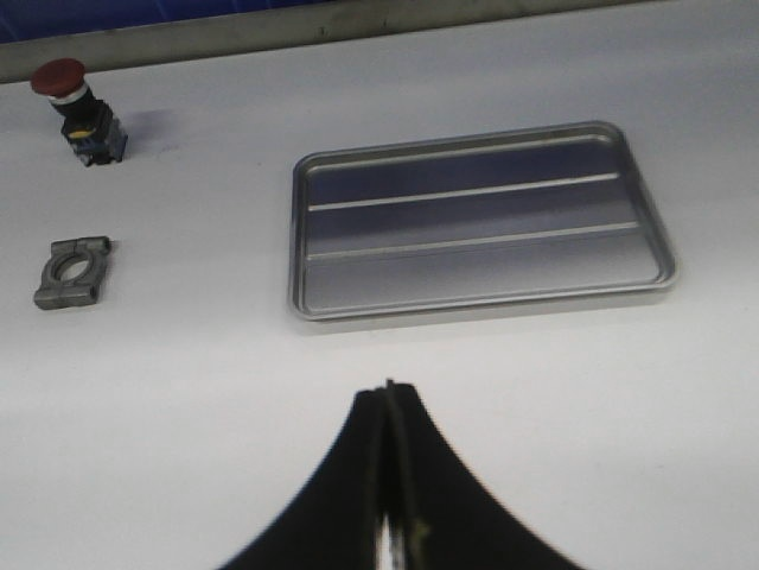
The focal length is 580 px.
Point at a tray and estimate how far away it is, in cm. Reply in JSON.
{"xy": [534, 214], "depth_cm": 39.4}
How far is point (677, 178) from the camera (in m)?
0.40
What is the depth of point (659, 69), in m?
0.47
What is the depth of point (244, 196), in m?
0.44
